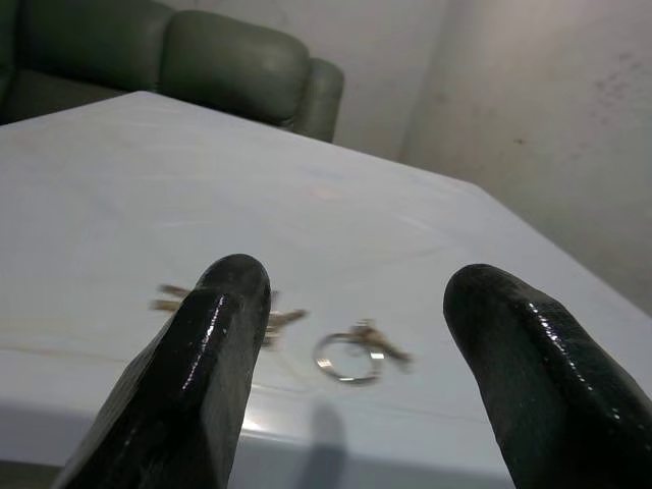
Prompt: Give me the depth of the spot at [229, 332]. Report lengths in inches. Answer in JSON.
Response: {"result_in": 2.7}

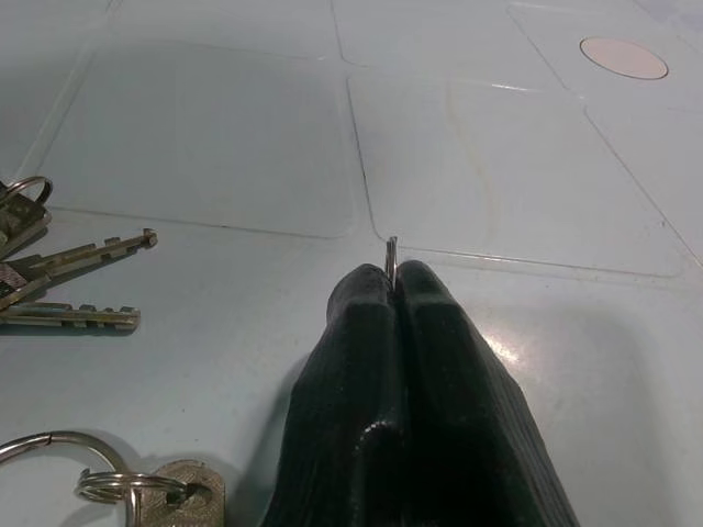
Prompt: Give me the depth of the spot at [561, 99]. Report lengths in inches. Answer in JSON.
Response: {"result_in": 8.7}

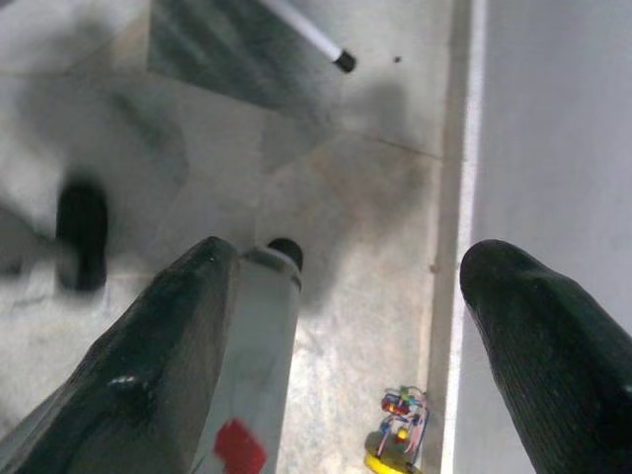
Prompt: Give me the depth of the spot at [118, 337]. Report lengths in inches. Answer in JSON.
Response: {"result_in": 2.4}

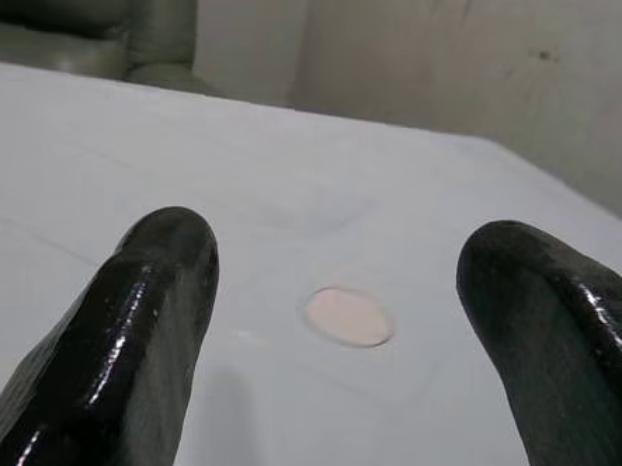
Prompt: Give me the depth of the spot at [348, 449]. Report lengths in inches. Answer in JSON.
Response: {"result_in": 9.5}

